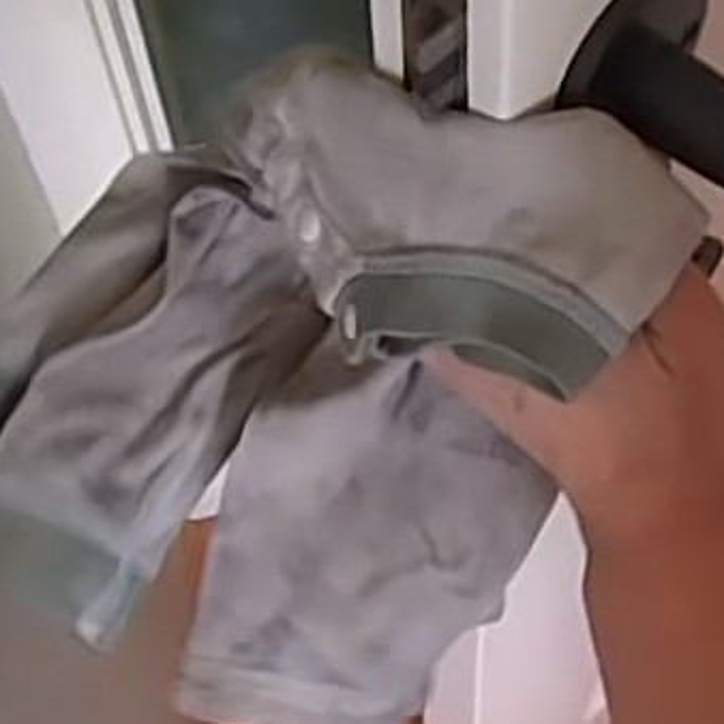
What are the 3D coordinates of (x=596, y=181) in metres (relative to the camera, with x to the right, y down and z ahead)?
(0.054, -0.042, 0.297)

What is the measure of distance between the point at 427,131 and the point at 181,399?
14.5 centimetres

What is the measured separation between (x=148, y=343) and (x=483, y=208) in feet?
0.491

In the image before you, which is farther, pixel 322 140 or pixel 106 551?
pixel 106 551

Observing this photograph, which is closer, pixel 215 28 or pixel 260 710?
pixel 260 710

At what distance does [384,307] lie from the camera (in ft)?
1.058

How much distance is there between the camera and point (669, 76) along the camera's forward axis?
312 mm

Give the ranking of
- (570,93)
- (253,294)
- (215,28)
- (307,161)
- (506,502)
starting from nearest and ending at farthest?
(570,93)
(307,161)
(506,502)
(253,294)
(215,28)

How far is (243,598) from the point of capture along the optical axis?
1.328 feet

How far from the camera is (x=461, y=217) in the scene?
31.0 cm

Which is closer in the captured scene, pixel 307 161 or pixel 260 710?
pixel 307 161

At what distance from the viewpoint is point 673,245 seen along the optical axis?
0.297m

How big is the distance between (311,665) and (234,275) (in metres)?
0.126

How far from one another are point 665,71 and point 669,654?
0.141 meters

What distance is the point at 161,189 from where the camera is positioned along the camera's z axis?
0.426m

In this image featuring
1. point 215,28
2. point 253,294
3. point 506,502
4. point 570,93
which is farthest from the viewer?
point 215,28

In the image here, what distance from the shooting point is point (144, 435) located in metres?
0.407

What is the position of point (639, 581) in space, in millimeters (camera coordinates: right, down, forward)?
(68, 54, 320)

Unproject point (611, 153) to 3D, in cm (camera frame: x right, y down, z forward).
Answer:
(5.8, -4.9, 29.8)

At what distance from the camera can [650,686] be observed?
0.310 metres

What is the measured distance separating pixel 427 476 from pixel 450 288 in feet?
0.305

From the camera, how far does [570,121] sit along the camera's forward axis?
300 mm

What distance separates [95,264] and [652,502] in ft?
0.622
